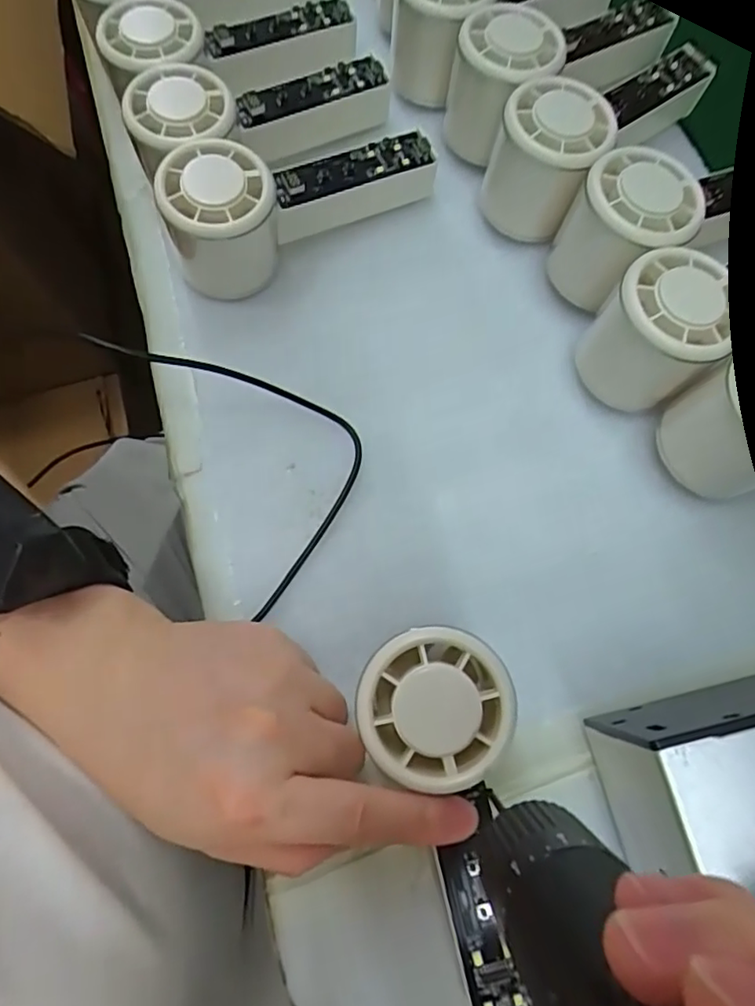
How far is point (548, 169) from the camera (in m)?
0.293
